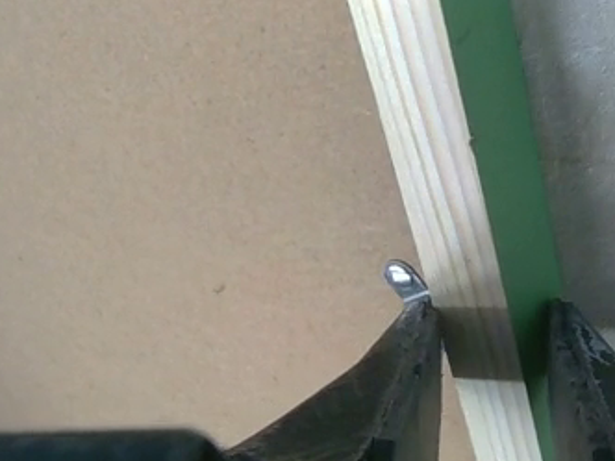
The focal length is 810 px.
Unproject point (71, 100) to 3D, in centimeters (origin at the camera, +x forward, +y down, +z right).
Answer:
(19.2, -2.9, -5.1)

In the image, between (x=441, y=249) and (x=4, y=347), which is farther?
(x=4, y=347)

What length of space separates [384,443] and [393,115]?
5.5 centimetres

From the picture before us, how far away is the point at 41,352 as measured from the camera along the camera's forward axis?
0.922 ft

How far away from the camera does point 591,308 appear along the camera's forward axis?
145 mm

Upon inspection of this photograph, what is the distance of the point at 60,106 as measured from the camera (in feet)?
0.64

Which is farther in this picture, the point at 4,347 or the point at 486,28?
the point at 4,347

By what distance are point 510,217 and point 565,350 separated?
0.03 m

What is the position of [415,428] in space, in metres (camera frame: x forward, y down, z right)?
(0.085, 0.021, 0.011)

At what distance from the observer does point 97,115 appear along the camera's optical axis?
189 mm

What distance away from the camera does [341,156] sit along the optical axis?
0.15 meters

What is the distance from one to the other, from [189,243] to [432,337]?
90mm

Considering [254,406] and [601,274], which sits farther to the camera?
[254,406]

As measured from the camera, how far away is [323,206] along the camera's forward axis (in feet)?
0.53

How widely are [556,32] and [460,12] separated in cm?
1.8

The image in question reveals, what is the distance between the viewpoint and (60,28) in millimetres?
180

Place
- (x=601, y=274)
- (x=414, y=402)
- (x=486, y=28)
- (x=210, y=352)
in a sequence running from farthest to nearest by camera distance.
1. (x=210, y=352)
2. (x=601, y=274)
3. (x=486, y=28)
4. (x=414, y=402)

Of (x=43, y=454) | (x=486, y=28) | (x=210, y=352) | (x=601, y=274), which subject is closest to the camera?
(x=43, y=454)

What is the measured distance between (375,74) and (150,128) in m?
0.07

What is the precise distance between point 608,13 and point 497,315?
52mm

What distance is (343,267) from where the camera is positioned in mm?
170

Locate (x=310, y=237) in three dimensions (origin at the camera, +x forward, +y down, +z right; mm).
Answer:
(170, 1, 1)

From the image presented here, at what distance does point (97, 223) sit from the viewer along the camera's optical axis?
21.5 cm
